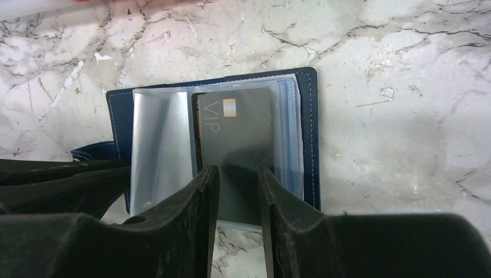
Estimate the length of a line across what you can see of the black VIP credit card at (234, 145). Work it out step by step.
Actual span ~ 8.7 cm
Opposite edges: (231, 90), (239, 222)
Span in pixels = sqrt((239 - 231)**2 + (222 - 90)**2) = 132 px
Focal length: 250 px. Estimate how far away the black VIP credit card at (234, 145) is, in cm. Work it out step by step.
Distance from the camera = focal length * actual span / span in pixels = 250 * 8.7 / 132 = 16.5 cm
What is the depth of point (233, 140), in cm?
16.0
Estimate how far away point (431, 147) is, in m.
0.133
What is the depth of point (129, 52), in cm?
19.2
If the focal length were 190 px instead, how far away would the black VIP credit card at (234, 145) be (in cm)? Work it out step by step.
Distance from the camera = focal length * actual span / span in pixels = 190 * 8.7 / 132 = 12.5 cm
